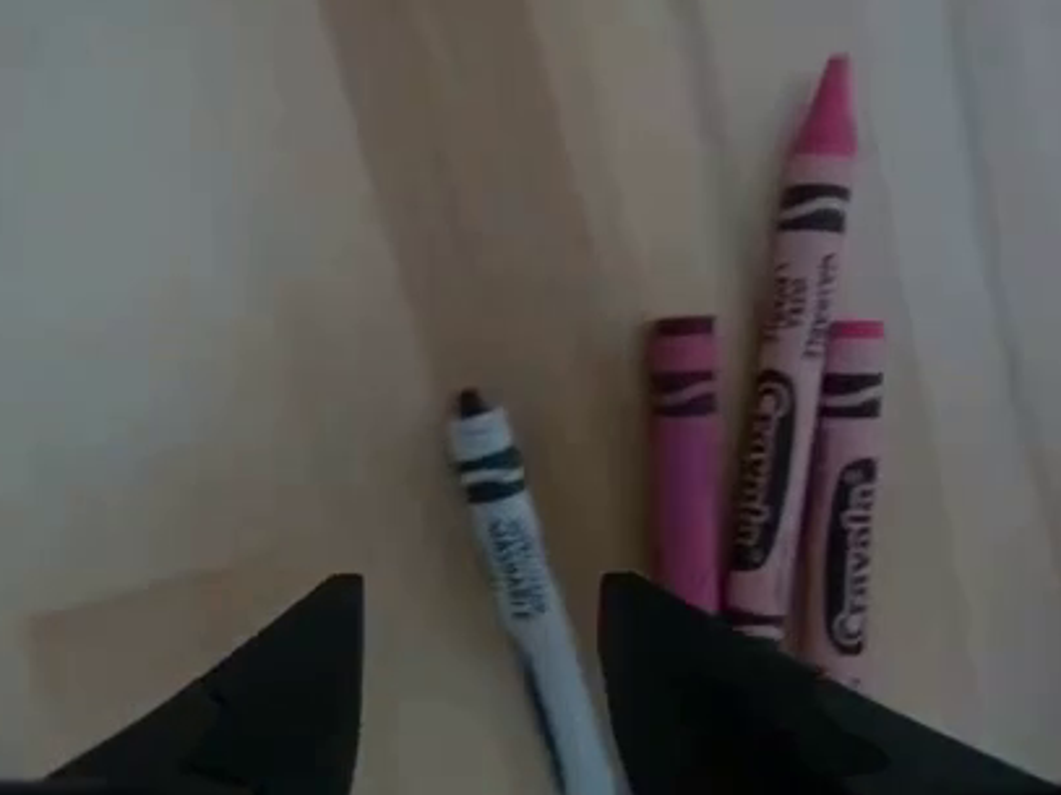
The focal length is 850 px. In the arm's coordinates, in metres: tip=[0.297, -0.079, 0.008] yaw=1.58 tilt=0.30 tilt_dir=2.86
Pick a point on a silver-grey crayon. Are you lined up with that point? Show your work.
Silver-grey crayon: pixel (530, 598)
Going straight down, the gripper lands at: (472, 578)
Offset right in the picture ≈ 0.007 m
Offset up in the picture ≈ -0.002 m
Picture right, in the arm's axes = (cos(yaw), sin(yaw)) = (cos(1.58), sin(1.58)) = (-0.009, 1.000)
Picture up, in the arm's axes = (-sin(yaw), cos(yaw)) = (-1.000, -0.009)
Move = offset right × picture right + offset up × picture up = 0.007 × (-0.009, 1.000) + (-0.002) × (-1.000, -0.009) = (0.002, 0.007) m
Goal = tip + move = (0.297, -0.079) + (0.002, 0.007) = (0.299, -0.072) m
Distance to move = √(0.002² + 0.007²) = 0.007 m
Lined up (within 0.02 m)? 0.007 < 0.02, so yes
